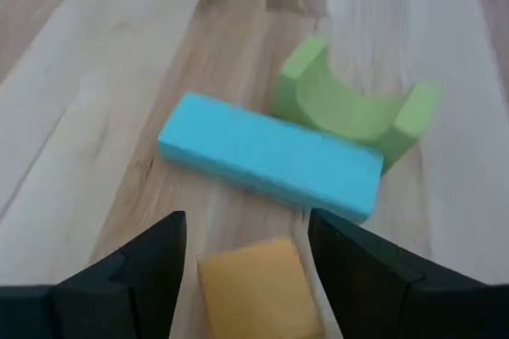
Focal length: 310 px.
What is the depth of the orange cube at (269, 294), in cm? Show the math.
Physical span ~ 2.9 cm
Opposite edges: (205, 312), (308, 284)
Apparent span = sqrt((308 - 205)**2 + (312 - 284)**2) = 107 px
Depth = focal length * physical span / apparent span = 310 * 2.9 / 107 = 8.4 cm
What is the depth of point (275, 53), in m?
0.171
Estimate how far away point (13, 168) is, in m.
0.136
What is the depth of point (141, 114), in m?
0.150
